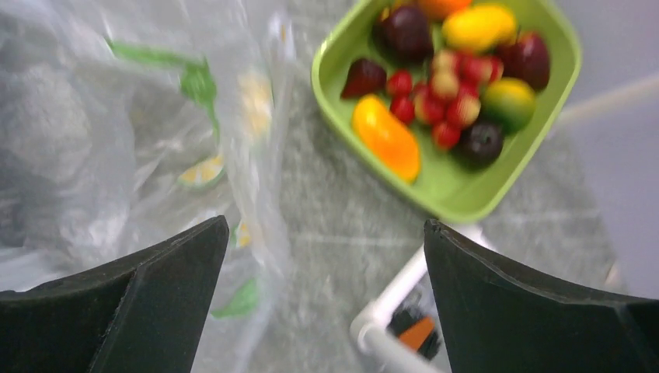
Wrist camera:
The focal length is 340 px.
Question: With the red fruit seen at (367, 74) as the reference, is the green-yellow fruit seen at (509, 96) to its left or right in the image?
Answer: right

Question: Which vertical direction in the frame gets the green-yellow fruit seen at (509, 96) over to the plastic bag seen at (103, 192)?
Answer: down

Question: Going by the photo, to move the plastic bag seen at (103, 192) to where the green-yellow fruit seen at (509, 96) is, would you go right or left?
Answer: right

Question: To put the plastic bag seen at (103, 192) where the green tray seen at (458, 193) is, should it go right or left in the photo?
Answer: right

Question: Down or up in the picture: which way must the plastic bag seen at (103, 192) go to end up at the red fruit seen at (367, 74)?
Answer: up

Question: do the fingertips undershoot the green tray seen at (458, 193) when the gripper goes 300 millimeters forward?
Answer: no

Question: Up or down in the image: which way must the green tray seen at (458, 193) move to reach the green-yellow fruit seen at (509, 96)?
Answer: up

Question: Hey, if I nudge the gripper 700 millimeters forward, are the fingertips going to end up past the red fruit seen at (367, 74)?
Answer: yes

